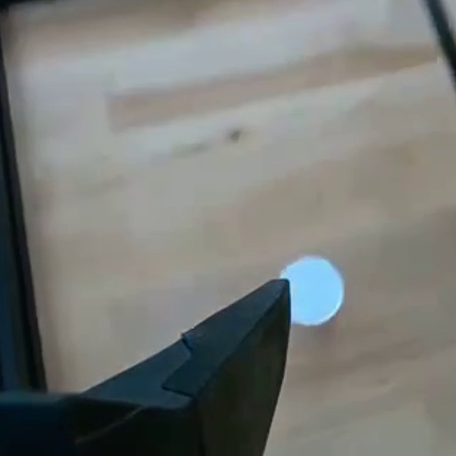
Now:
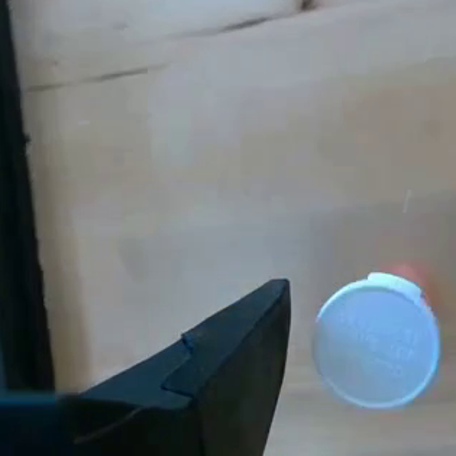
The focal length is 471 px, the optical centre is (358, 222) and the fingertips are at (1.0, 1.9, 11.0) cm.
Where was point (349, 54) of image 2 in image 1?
[265, 162]
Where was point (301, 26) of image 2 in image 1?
[232, 149]
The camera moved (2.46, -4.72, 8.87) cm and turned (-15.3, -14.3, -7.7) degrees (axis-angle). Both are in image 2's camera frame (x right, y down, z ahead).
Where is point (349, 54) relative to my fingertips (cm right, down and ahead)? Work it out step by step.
In image 1: (265, 162)
Lens distortion: small
Without the rotation = (265, 162) rotated by (15.3, 14.3, 7.7) degrees = (400, 23)
Disparity in x = 400 - 349 = 51 px
Pixels from centre = 400 - 358 = 42 px
Depth = (focal length * move right - pixels from centre * move ahead) / disparity = (471 * 2.46 - 42 * 8.87) / 51 = (1158.66 - 372.54) / 51 = 786.12 / 51 = 15.4 cm
Right of the camera = (x - centre x) * depth / focal length = (349 - 358) * 15.4 / 471 = -0.3 cm
Down from the camera = (y - centre y) * depth / focal length = (54 - 222) * 15.4 / 471 = -5.5 cm
Offset = (right, down, depth) - fingertips = (-0.3, -5.5, 15.4) - (1.0, 1.9, 11.0) = (-1.3, -7.4, 4.4) cm
Between the fingers? no
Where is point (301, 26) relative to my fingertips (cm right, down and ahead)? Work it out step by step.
In image 1: (232, 149)
Lens distortion: small
Without the rotation = (232, 149) rotated by (15.3, 14.3, 7.7) degrees = (368, 6)
Disparity in x = 368 - 301 = 67 px
Pixels from centre = 368 - 358 = 10 px
Depth = (focal length * move right - pixels from centre * move ahead) / disparity = (471 * 2.46 - 10 * 8.87) / 67 = (1158.66 - 88.7) / 67 = 1069.96 / 67 = 16.0 cm
Right of the camera = (x - centre x) * depth / focal length = (301 - 358) * 16.0 / 471 = -1.9 cm
Down from the camera = (y - centre y) * depth / focal length = (26 - 222) * 16.0 / 471 = -6.7 cm
Offset = (right, down, depth) - fingertips = (-1.9, -6.7, 16.0) - (1.0, 1.9, 11.0) = (-2.9, -8.6, 5.0) cm
Between the fingers? no
